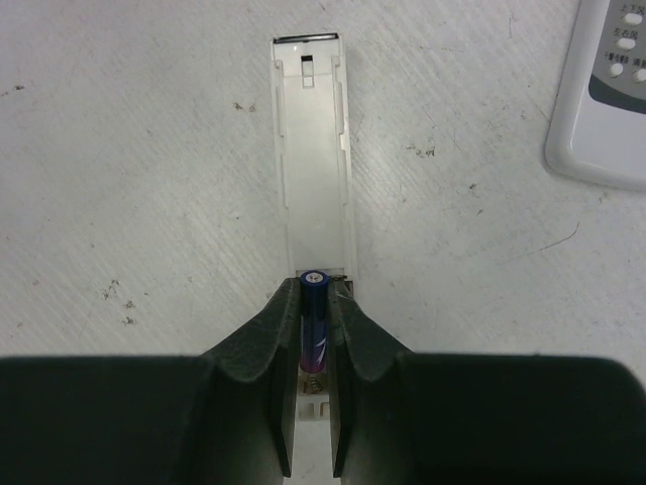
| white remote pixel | 314,153 |
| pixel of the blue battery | 312,315 |
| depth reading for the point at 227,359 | 77 mm |
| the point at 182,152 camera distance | 173 mm |
